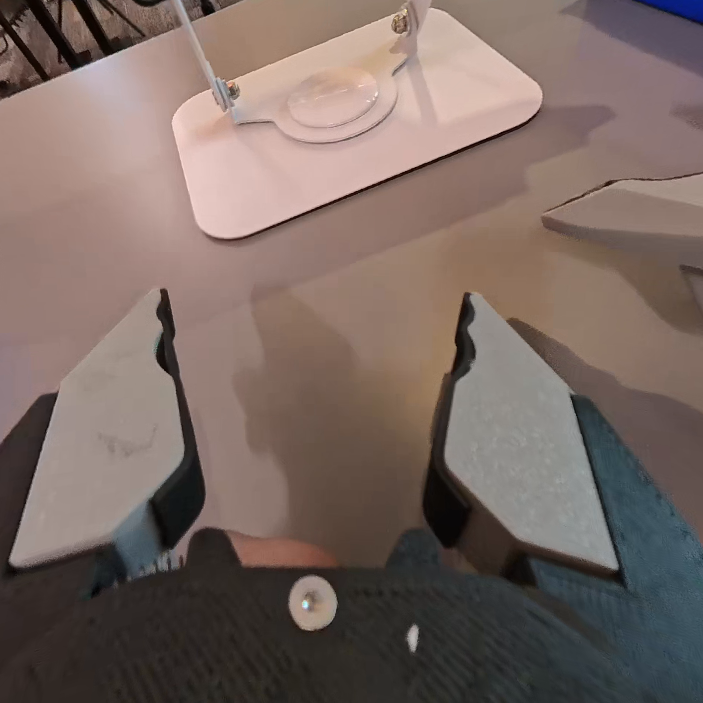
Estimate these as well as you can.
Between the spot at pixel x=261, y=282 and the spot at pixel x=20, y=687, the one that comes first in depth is the spot at pixel x=20, y=687.
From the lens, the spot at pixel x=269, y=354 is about 0.193 m away.
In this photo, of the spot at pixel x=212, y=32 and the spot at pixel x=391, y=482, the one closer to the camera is the spot at pixel x=391, y=482.
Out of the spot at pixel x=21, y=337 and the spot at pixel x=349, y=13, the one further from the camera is the spot at pixel x=349, y=13.
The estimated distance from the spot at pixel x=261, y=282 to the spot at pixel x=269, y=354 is 0.044 m.
